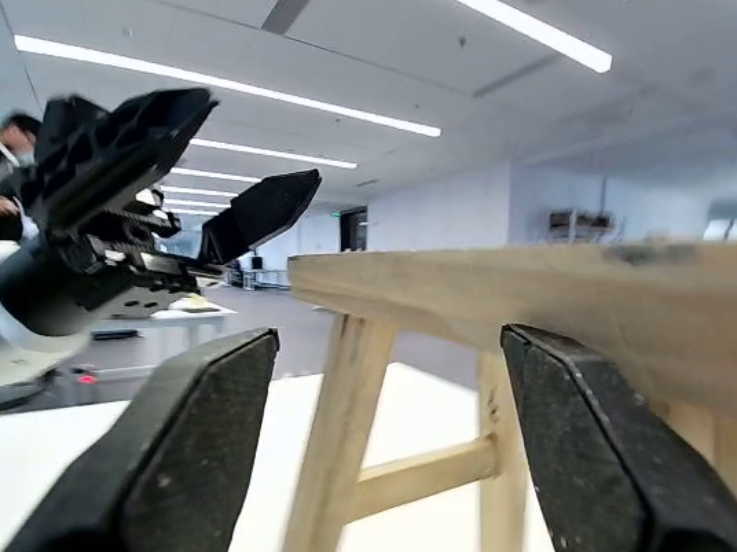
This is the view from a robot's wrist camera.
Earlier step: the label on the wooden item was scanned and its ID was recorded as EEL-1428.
Input: Tell me the distance from the viewpoint to the surface at [183, 368].
Output: Approximately 7.0 centimeters
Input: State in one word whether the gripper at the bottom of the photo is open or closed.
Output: Open
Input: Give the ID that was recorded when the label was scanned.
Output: The recorded ID was EEL-1428.
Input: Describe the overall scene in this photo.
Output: A pale wooden stool or stand with splayed legs rests on a white surface, with dark gripper fingers in the foreground on either side. Another robot gripper with black fingers reaches in from the left. Behind them is a large indoor room with long strip lights on a white ceiling, and a person is partly visible at the left edge.
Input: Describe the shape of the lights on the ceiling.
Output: The ceiling lights are long, narrow, straight strips.
